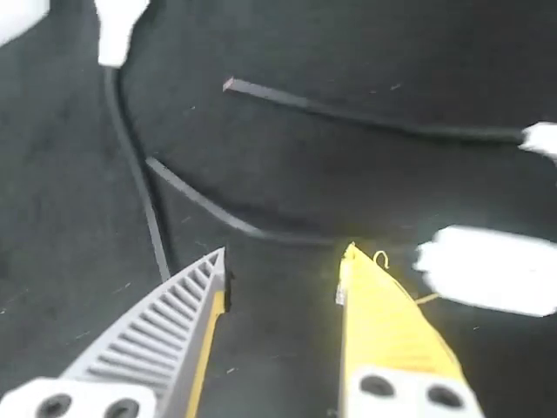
### Please determine how far apart the surface at x=32, y=283 and the surface at x=359, y=302 are. A rough figure will do. Don't use digits.
one hundred sixty-three millimetres

### i need the depth for the surface at x=32, y=283
A rough figure will do. Don't use digits.
one hundred ninety millimetres

### For the surface at x=246, y=368 and the surface at x=359, y=302, whose distance to the camera is larger?
the surface at x=246, y=368

### Distance between the surface at x=289, y=23 and the surface at x=95, y=270 please
A rough figure will do. Don't use digits.
one hundred forty-two millimetres

